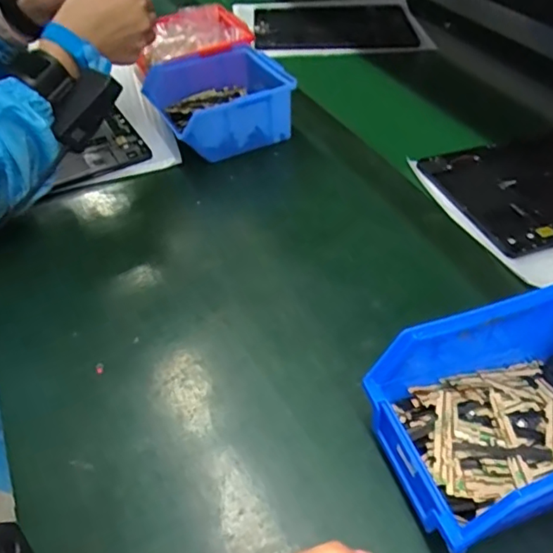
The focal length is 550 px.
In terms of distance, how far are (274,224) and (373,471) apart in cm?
26.5

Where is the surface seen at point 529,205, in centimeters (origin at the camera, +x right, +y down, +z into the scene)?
(23.5, -6.6, 51.5)

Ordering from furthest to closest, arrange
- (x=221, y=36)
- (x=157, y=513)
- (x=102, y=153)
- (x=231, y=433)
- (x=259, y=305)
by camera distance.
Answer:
(x=221, y=36)
(x=102, y=153)
(x=259, y=305)
(x=231, y=433)
(x=157, y=513)

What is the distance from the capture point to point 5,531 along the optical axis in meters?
0.222

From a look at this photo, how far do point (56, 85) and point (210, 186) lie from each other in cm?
16.5

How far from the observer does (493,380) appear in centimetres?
34.8

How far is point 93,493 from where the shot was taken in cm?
32.7

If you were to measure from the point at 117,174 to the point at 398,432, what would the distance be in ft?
1.255

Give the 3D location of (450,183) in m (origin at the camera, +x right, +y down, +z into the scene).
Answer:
(0.171, -0.091, 0.545)

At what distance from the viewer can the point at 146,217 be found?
53.6 centimetres

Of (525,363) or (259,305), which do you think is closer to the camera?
(525,363)

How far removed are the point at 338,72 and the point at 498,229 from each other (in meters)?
0.407

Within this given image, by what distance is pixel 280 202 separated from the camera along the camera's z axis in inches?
21.71

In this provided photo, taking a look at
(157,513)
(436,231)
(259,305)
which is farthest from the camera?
(436,231)

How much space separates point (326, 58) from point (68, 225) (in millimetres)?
460

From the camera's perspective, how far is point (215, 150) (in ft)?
1.826

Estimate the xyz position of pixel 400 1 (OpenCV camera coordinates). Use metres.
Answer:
(0.199, -0.440, 0.886)

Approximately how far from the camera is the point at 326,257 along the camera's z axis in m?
0.477

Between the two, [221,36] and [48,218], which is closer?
[48,218]

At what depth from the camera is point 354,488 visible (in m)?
0.322

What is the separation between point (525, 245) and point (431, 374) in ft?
0.655

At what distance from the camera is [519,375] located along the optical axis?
1.177ft

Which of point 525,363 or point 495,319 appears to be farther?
point 525,363
